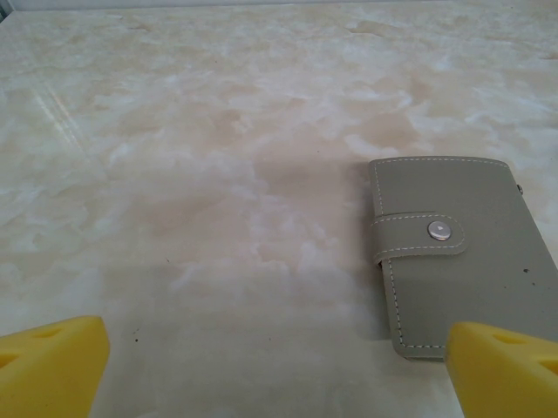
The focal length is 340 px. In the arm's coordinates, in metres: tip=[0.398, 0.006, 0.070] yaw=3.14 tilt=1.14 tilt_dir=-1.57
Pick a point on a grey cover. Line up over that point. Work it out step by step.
Grey cover: pixel (462, 252)
Where the gripper would land: (274, 385)
Gap right in the image ≈ 0.083 m
Gap up in the image ≈ 0.049 m
Image right, in the arm's axes = (cos(yaw), sin(yaw)) = (cos(3.14), sin(3.14)) = (-1.000, 0.002)
Image up, in the arm's axes = (-sin(yaw), cos(yaw)) = (-0.002, -1.000)
Move = gap right × image right + gap up × image up = 0.083 × (-1.000, 0.002) + 0.049 × (-0.002, -1.000) = (-0.083, -0.049) m
Target = tip + move = (0.398, 0.006) + (-0.083, -0.049) = (0.315, -0.043) m
Distance to move = √((-0.083)² + (-0.049)²) = 0.096 m
Lined up to begin with (within 0.02 m)? 0.096 ≥ 0.02, so no
